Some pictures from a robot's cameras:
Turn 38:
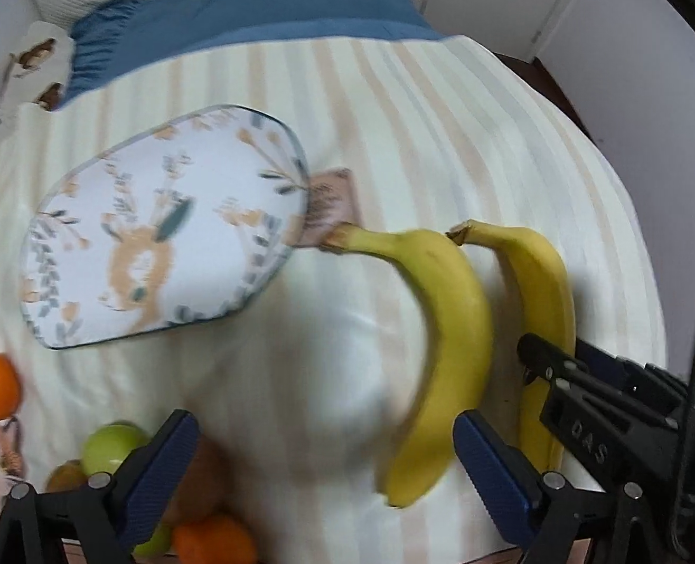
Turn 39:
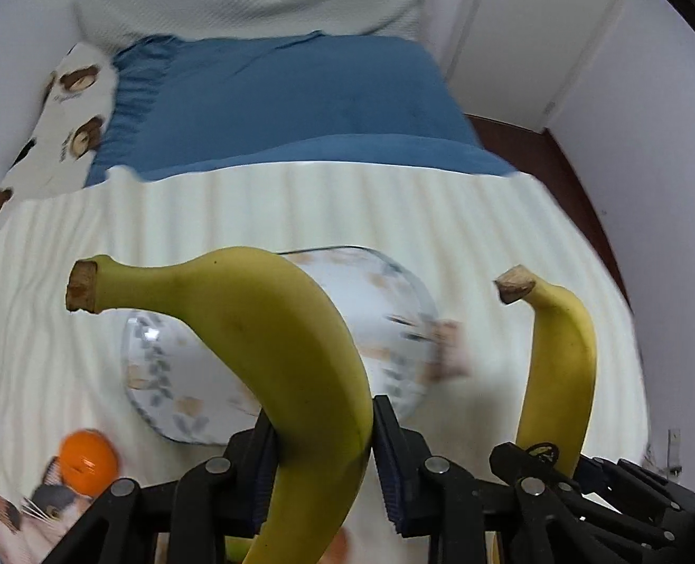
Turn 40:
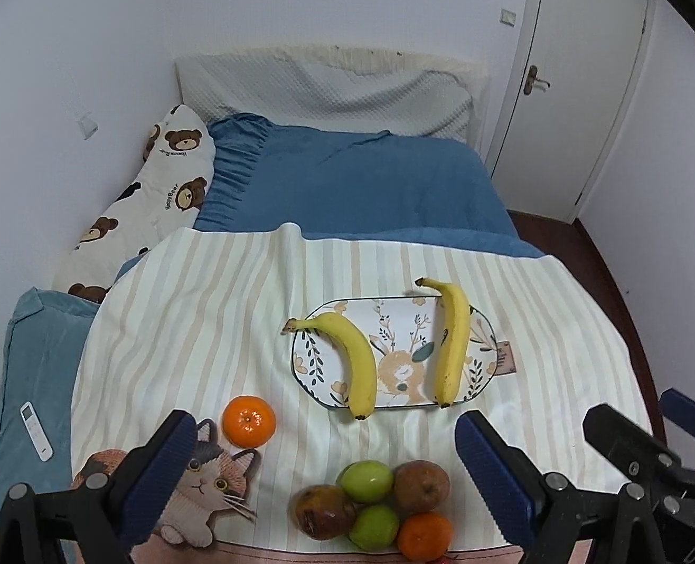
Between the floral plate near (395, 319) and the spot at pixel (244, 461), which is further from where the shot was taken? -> That's the floral plate near (395, 319).
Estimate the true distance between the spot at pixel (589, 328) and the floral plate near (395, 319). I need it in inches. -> They're about 12.4 inches apart.
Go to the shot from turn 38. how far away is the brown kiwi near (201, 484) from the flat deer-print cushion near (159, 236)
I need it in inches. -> Around 6.7 inches.
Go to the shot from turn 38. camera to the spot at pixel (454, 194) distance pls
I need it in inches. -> I'd say 7.6 inches.
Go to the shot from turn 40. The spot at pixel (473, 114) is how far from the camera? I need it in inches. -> About 55.9 inches.
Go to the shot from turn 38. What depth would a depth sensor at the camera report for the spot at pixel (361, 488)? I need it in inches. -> About 6.2 inches.
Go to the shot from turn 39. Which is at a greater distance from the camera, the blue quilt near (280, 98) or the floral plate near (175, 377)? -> The blue quilt is deeper.
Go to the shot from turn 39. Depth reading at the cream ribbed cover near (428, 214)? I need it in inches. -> 13.1 inches from the camera.
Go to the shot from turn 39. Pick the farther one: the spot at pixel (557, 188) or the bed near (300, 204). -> The spot at pixel (557, 188) is farther.
